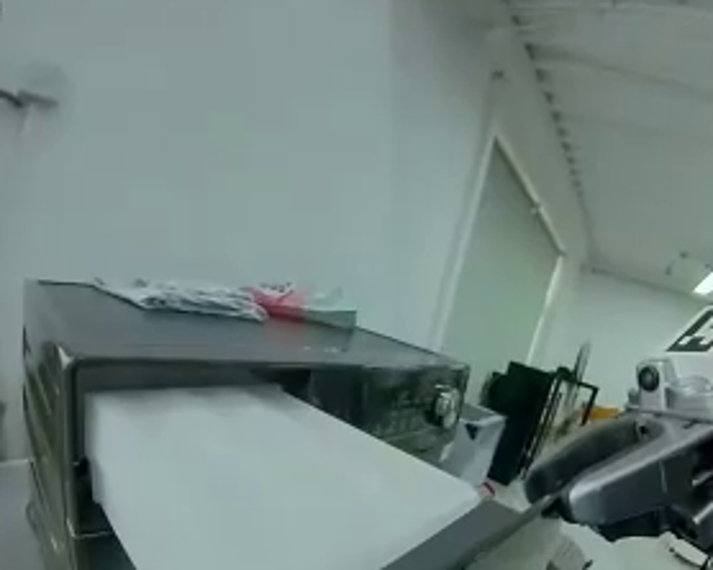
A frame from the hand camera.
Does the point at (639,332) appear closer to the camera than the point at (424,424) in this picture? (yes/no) No
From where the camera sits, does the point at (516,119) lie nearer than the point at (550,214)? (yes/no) Yes
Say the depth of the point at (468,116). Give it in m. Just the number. 2.24
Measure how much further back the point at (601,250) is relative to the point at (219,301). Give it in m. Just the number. 5.11
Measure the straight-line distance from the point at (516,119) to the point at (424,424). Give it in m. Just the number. 2.85
